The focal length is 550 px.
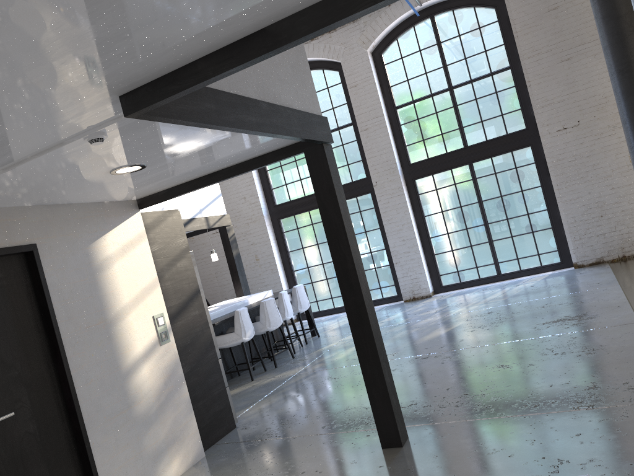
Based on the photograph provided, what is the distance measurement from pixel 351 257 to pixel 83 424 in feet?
7.06

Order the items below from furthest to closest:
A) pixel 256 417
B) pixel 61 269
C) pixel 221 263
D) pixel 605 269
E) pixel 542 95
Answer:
pixel 221 263, pixel 542 95, pixel 605 269, pixel 256 417, pixel 61 269

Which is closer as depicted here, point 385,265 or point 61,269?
point 61,269

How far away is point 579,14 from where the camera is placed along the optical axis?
344 inches

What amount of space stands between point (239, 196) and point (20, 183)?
8618 millimetres

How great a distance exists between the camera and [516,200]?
32.0ft

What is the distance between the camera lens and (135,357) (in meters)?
4.30

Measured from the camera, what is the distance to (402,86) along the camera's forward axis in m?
10.3

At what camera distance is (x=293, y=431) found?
15.6ft

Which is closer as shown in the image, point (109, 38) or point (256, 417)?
point (109, 38)

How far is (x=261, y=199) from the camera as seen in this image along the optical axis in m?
11.6

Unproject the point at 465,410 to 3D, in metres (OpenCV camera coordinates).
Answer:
(1.14, 1.26, 4.21)

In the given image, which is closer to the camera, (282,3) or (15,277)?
(282,3)

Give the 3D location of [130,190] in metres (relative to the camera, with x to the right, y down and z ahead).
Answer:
(-1.43, -0.43, 4.20)

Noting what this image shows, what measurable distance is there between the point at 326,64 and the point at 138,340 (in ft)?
26.0

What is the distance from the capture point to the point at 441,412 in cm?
431

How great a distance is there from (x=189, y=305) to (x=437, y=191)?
6.39 meters

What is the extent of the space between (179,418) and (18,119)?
313 centimetres

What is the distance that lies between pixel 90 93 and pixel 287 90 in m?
1.68

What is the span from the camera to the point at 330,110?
35.9 feet

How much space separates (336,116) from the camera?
35.8 ft

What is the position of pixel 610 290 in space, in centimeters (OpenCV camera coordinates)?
(369, 56, 691)

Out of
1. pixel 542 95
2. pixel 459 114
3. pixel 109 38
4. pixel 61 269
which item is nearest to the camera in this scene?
pixel 109 38
